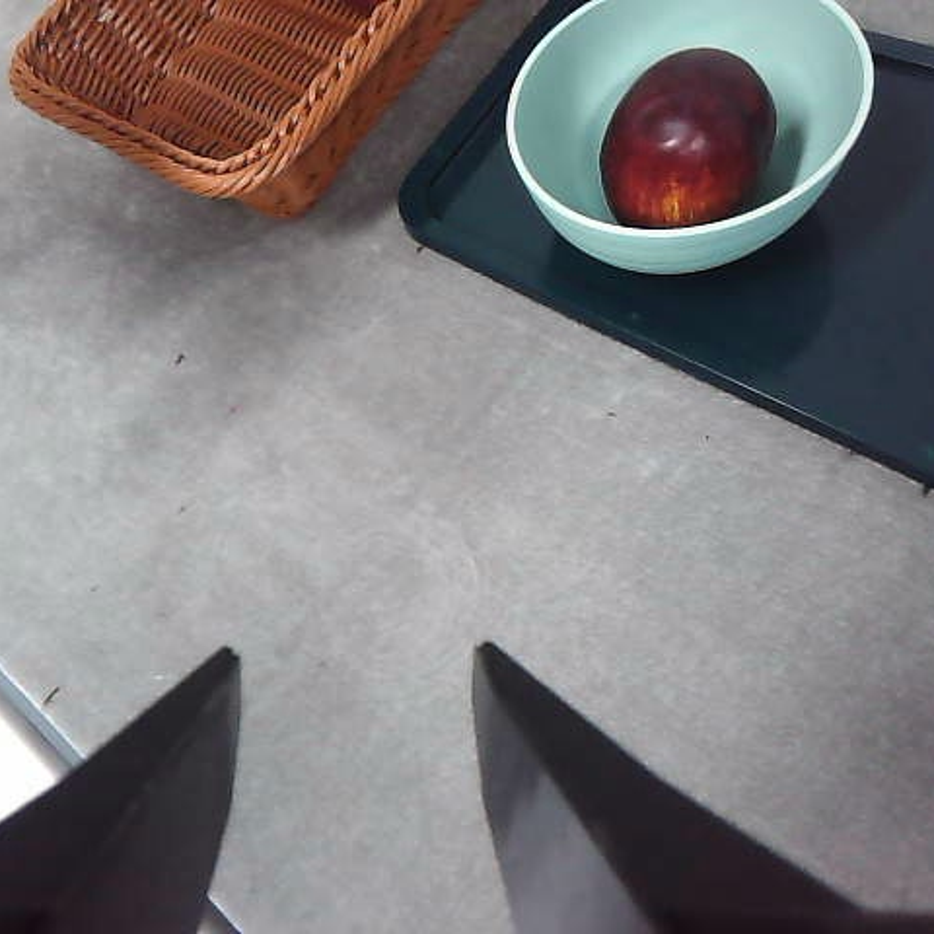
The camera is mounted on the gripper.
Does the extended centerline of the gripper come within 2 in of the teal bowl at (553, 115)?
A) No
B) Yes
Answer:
A) No
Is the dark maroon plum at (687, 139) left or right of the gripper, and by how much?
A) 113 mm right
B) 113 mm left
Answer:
A) 113 mm right
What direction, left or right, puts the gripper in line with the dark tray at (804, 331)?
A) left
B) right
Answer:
B) right
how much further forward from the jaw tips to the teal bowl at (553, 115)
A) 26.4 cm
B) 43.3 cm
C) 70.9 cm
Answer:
A) 26.4 cm
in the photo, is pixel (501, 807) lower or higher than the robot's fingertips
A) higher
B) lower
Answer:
B) lower
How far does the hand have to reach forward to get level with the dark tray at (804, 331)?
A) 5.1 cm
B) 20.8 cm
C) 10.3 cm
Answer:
B) 20.8 cm
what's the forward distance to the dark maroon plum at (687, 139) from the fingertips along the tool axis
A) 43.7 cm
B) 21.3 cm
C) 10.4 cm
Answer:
B) 21.3 cm
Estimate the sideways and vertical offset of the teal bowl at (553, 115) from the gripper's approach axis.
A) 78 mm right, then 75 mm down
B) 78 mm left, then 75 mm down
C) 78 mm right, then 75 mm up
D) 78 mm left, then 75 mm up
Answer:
C) 78 mm right, then 75 mm up
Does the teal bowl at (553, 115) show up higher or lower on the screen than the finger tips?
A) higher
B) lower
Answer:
A) higher
